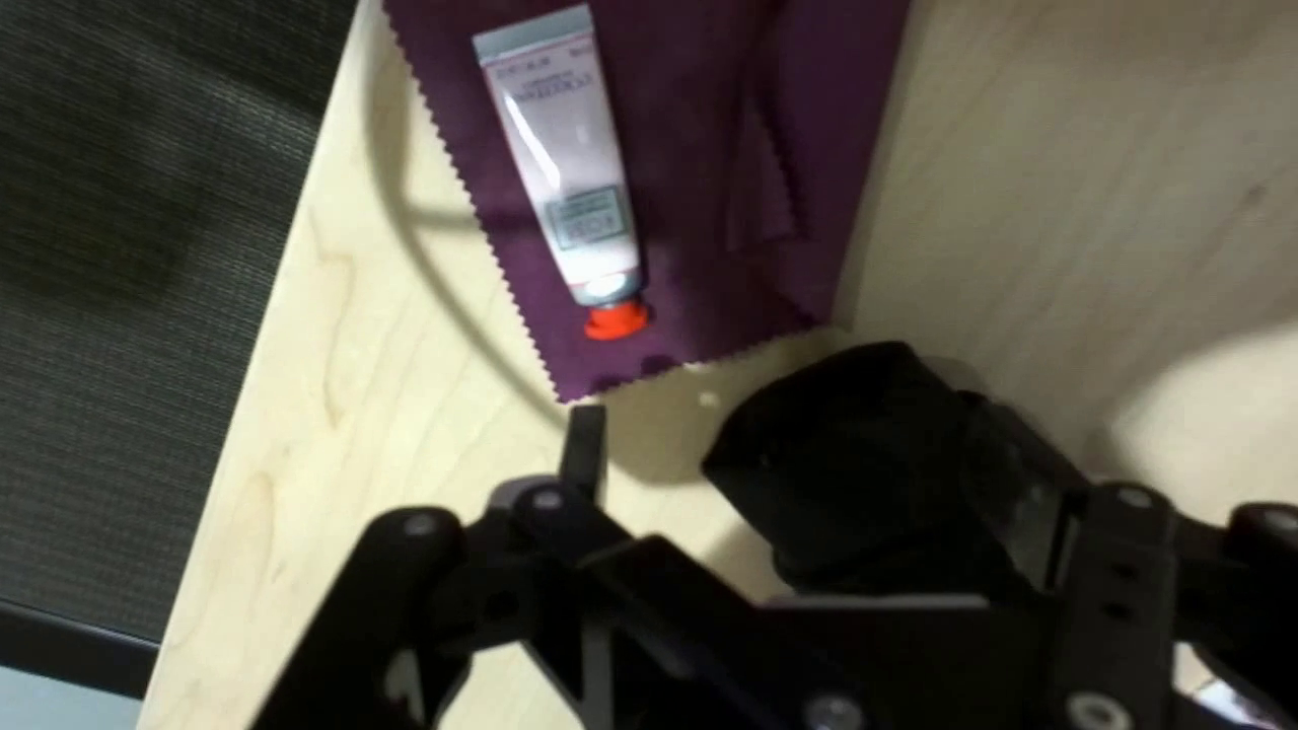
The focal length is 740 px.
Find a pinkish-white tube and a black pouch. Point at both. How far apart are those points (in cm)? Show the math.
Pinkish-white tube: at (564, 162), depth ≈ 19.1 cm
Black pouch: at (851, 457), depth ≈ 20.5 cm
Difference in the image plane ≈ 10.9 cm
Depth difference = 20.5 − 19.1 = 1.4 cm
Distance = √(difference in the image plane² + depth difference²) = √(10.9² + 1.4²) = 11.0 cm
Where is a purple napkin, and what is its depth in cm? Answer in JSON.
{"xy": [700, 172], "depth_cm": 19.5}
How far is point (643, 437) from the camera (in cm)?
23.2
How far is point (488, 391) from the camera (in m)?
0.228
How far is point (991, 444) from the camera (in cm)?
15.1
